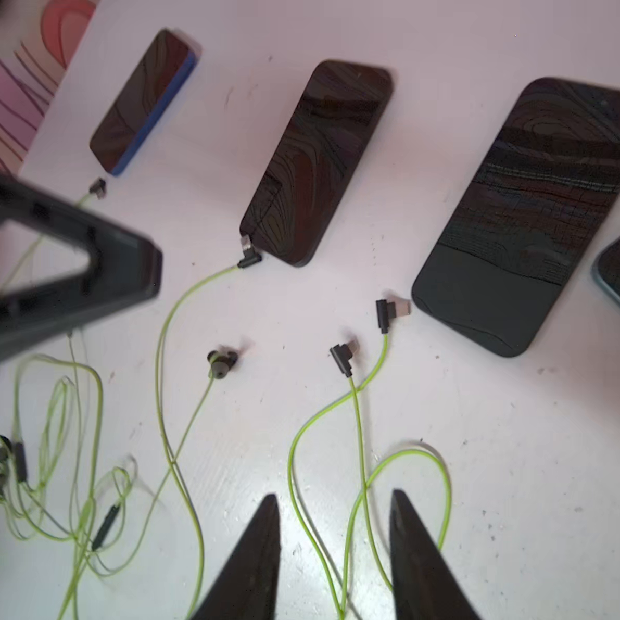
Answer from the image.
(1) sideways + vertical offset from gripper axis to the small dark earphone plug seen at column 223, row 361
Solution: 0.087 m left; 0.061 m down
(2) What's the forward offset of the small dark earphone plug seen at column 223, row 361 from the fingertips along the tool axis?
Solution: roughly 0.157 m
